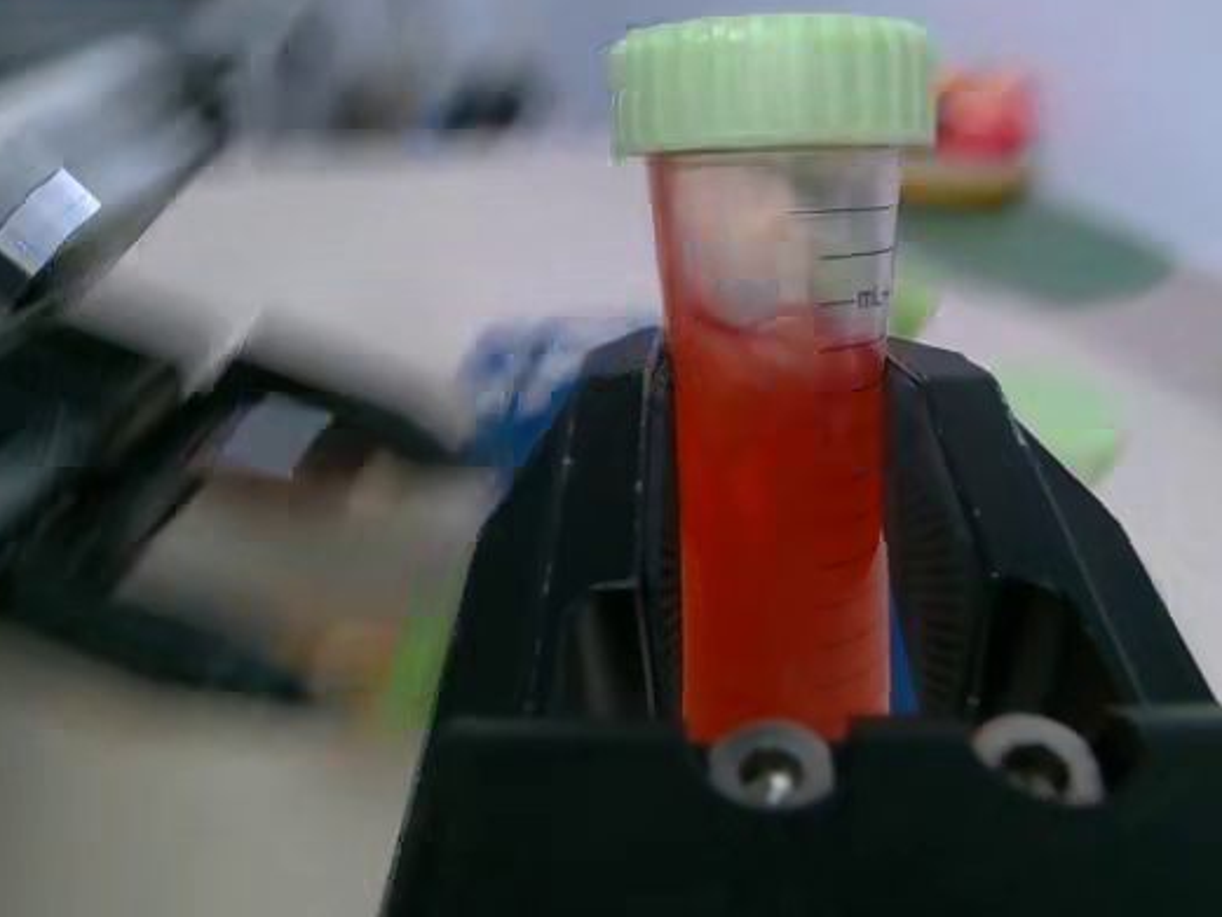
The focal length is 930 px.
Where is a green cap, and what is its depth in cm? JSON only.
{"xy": [765, 78], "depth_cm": 8.0}
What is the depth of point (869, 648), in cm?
10.5
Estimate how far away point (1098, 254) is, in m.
0.65
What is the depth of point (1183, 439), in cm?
43.8
